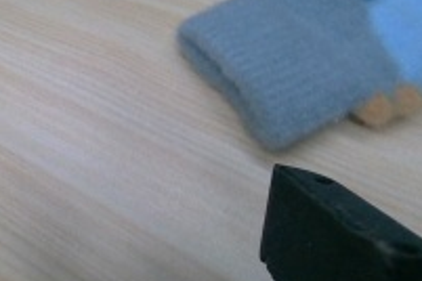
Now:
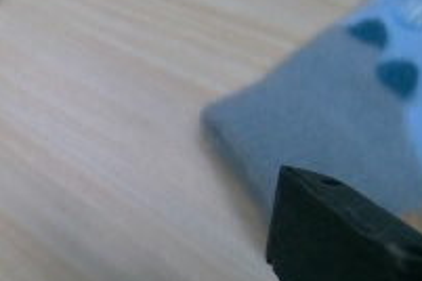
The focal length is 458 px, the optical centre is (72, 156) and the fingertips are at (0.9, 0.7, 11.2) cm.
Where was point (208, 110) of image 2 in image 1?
[183, 25]
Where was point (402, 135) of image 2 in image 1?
[367, 29]
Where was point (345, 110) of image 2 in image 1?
[312, 12]
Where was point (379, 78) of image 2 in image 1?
out of view
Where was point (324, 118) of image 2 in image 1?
[293, 20]
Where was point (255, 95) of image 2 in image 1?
[226, 6]
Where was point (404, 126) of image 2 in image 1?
[369, 21]
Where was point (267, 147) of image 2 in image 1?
[240, 46]
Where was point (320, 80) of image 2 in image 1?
out of view
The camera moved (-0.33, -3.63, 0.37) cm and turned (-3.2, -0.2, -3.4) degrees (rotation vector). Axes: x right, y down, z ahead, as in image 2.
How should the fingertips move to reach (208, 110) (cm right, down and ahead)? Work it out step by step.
Match in image 1: (183, 25)
Lens distortion: small
Without the rotation = (183, 25) rotated by (3.2, 0.2, 3.4) degrees = (195, 4)
Parallax in y = 4 − 110 = -106 px
Pixels from centre = 4 − 156 = -152 px
Depth = (focal length × move down − pixels from centre × move ahead) ÷ parallax = (458 × (-3.63) − (-152) × 0.37) ÷ (-106) = (-1662.54 − (-56.24)) ÷ (-106) = -1606.3 ÷ (-106) = 15.2 cm
Right of the camera = (x − centre x) × depth ÷ focal length = (208 − 72) × 15.2 ÷ 458 = 4.5 cm
Down from the camera = (y − centre y) × depth ÷ focal length = (110 − 156) × 15.2 ÷ 458 = -1.5 cm
Offset = (right, down, depth) − fingertips = (4.5, -1.5, 15.2) − (0.9, 0.7, 11.2) = (3.6, -2.2, 4.0) cm
Would the fingertips close on that exact spot? no
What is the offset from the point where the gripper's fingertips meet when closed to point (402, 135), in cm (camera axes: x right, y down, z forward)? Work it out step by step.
Match in image 1: (367, 29)
Lens distortion: small
Without the rotation = (367, 29) rotated by (3.2, 0.2, 3.4) degrees = (382, 19)
Parallax in y = 19 − 135 = -116 px
Pixels from centre = 19 − 156 = -137 px
Depth = (focal length × move down − pixels from centre × move ahead) ÷ parallax = (458 × (-3.63) − (-137) × 0.37) ÷ (-116) = (-1662.54 − (-50.69)) ÷ (-116) = -1611.85 ÷ (-116) = 13.9 cm
Right of the camera = (x − centre x) × depth ÷ focal length = (402 − 72) × 13.9 ÷ 458 = 10.0 cm
Down from the camera = (y − centre y) × depth ÷ focal length = (135 − 156) × 13.9 ÷ 458 = -0.6 cm
Offset = (right, down, depth) − fingertips = (10.0, -0.6, 13.9) − (0.9, 0.7, 11.2) = (9.1, -1.3, 2.7) cm
Would the fingertips close on that exact spot? no
